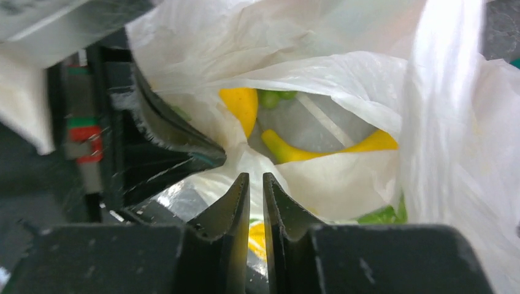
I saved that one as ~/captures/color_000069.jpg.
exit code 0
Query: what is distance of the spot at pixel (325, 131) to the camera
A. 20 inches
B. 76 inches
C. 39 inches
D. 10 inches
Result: D
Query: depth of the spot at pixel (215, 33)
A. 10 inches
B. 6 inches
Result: B
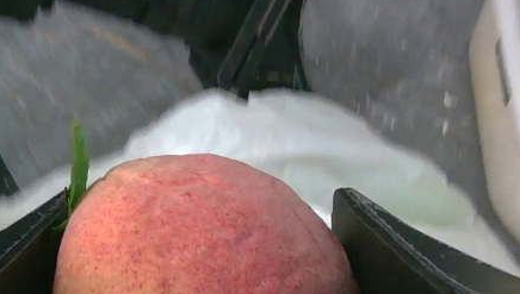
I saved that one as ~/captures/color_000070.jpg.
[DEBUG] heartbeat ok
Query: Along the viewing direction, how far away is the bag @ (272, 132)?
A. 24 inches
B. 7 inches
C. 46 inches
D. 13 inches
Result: D
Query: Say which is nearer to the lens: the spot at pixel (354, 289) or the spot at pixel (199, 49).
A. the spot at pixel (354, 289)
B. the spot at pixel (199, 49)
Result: A
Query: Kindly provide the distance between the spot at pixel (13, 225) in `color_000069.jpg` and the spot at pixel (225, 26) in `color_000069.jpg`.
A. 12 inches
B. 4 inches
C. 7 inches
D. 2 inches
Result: A
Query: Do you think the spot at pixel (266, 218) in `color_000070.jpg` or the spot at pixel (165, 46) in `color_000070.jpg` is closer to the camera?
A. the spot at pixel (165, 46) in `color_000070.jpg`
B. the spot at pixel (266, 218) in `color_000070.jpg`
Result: B
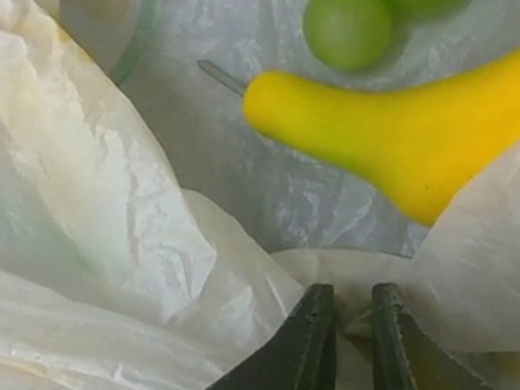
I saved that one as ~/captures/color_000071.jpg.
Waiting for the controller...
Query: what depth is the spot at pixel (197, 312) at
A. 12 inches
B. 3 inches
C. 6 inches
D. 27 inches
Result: C
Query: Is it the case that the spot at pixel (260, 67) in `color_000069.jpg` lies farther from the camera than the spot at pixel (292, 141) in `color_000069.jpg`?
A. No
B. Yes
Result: A
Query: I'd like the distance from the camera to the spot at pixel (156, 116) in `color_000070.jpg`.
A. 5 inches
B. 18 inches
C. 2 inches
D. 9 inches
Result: B
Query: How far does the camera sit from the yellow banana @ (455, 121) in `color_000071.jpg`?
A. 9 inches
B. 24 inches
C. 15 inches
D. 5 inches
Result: D
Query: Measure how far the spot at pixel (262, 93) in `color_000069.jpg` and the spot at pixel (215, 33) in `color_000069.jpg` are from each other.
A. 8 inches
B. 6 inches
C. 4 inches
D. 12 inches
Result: C
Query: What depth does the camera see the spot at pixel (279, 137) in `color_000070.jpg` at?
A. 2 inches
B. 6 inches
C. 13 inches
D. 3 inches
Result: C
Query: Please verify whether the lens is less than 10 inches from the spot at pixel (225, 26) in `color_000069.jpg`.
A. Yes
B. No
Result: A
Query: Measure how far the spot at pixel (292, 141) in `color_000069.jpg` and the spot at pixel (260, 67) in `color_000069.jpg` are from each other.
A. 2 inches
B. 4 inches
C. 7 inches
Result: B
